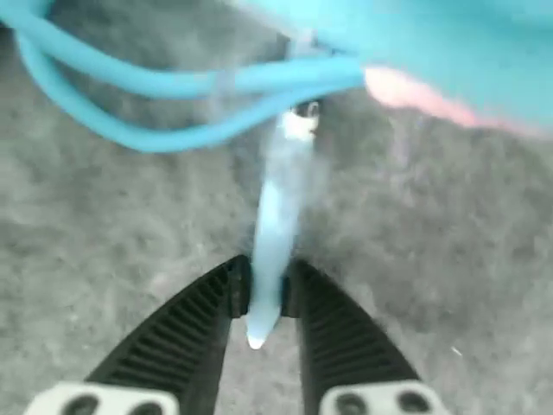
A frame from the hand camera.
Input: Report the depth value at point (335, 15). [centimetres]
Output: 9.8cm
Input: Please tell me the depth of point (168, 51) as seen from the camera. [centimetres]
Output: 10.1cm
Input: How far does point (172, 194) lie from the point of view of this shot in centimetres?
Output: 11.3cm
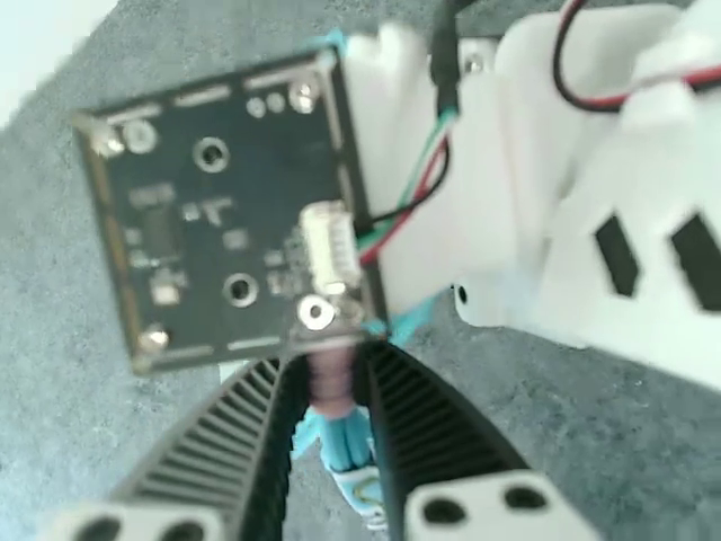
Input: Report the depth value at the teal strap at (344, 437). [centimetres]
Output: 13.0cm
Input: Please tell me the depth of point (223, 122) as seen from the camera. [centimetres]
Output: 8.0cm
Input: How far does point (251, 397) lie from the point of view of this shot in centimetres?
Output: 10.2cm
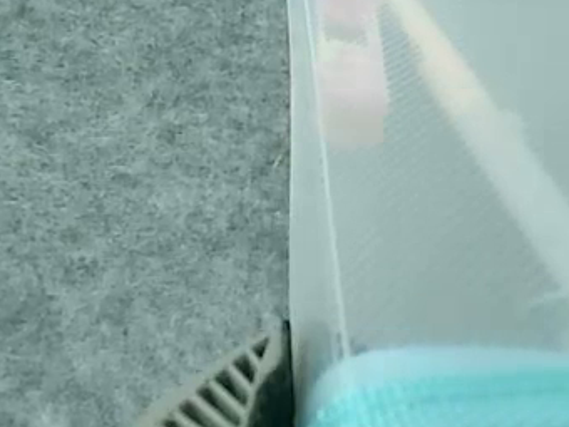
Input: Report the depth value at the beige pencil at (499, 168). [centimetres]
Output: 20.2cm
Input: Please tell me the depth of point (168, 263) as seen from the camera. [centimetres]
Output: 20.4cm
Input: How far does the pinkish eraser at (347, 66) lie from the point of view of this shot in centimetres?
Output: 21.8cm
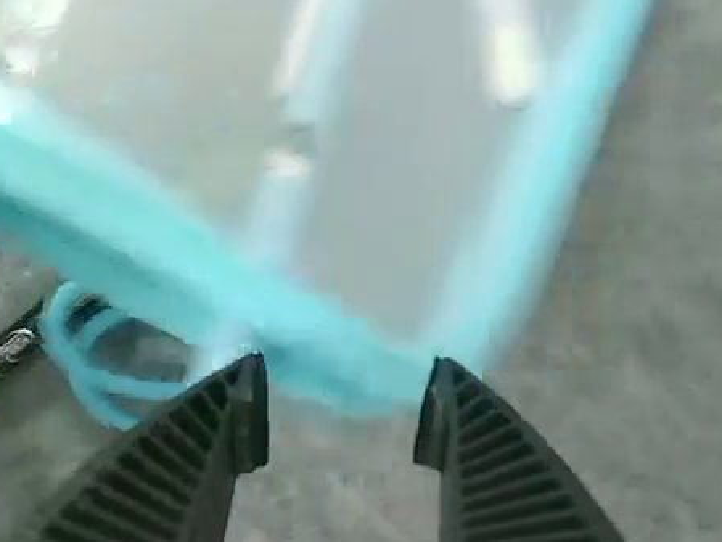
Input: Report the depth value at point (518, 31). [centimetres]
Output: 23.2cm
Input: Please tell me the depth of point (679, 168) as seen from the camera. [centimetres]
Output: 23.7cm
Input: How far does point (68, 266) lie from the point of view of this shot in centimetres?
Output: 16.5cm
